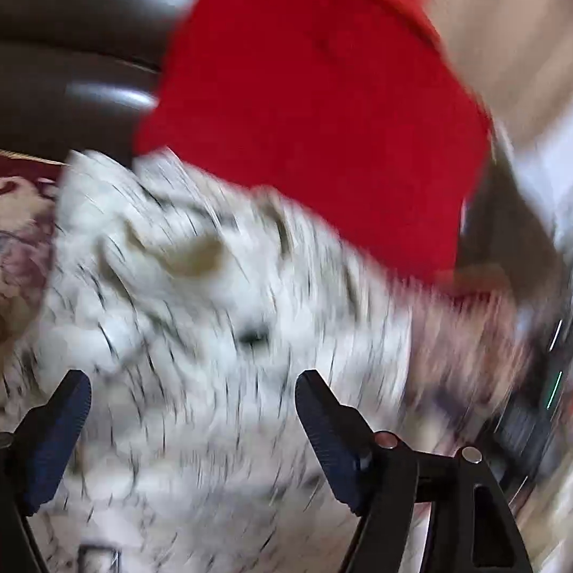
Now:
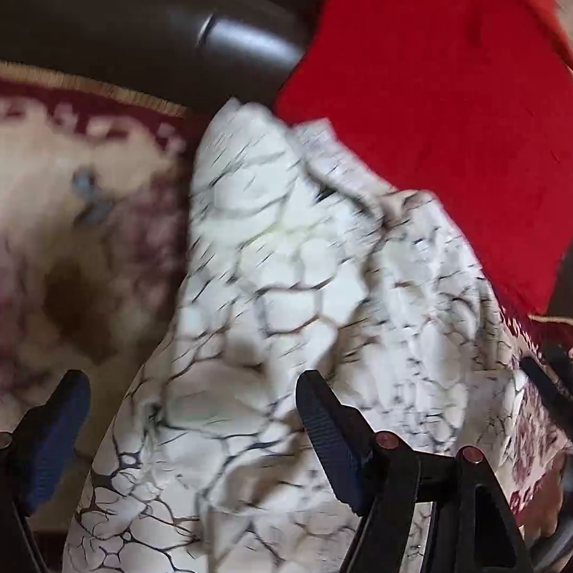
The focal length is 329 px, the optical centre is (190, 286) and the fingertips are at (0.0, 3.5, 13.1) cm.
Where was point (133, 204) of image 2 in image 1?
[20, 236]
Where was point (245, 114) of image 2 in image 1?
[89, 161]
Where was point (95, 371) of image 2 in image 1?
out of view
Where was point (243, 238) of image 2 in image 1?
[91, 246]
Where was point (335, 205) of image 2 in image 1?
[173, 215]
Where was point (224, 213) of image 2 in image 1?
[77, 233]
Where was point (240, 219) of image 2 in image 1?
[89, 235]
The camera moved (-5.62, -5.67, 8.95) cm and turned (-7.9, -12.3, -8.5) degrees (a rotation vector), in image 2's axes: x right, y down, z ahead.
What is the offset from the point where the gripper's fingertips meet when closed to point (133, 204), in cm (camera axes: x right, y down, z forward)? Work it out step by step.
In image 1: (20, 236)
Lens distortion: too large to triangulate
Depth by eye ≈ 25.1 cm
Right of the camera ≈ -4.5 cm
Down from the camera ≈ -6.4 cm
Offset = (right, down, depth) − fingertips = (-4.5, -6.4, 25.1) − (0.0, 3.5, 13.1) = (-4.5, -9.9, 12.0) cm
Between the fingers? no
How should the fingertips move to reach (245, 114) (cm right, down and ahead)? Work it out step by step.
In image 1: (89, 161)
Lens distortion: too large to triangulate
Depth by eye ≈ 22.7 cm
Right of the camera ≈ 4.3 cm
Down from the camera ≈ -13.3 cm
Offset = (right, down, depth) − fingertips = (4.3, -13.3, 22.7) − (0.0, 3.5, 13.1) = (4.3, -16.8, 9.6) cm
Between the fingers? no
